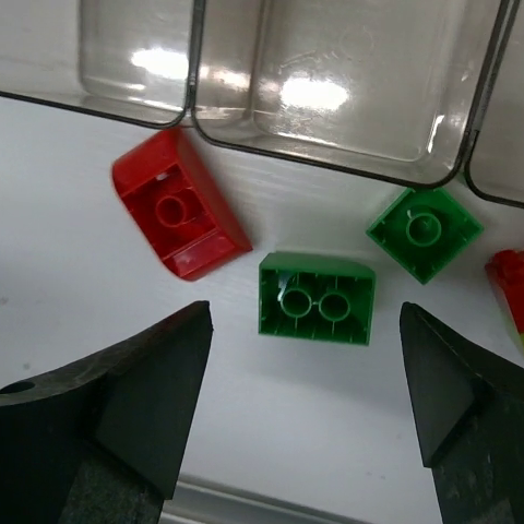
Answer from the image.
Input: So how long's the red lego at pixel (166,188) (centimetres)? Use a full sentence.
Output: The real-world length of the red lego at pixel (166,188) comes to approximately 5.8cm.
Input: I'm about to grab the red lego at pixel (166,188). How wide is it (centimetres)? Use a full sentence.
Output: The width of the red lego at pixel (166,188) is 3.6cm.
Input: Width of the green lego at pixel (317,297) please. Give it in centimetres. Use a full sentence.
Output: A grasp on the green lego at pixel (317,297) requires a jaw opening of about 4.7cm.
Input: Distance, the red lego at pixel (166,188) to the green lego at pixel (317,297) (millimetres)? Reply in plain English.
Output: Straight-line distance, the red lego at pixel (166,188) to the green lego at pixel (317,297): 75mm.
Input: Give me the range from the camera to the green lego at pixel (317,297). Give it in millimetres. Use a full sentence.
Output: The distance from the camera to the green lego at pixel (317,297) is 178mm.
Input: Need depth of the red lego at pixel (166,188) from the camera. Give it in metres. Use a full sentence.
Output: The distance from the camera to the red lego at pixel (166,188) is 0.172m.
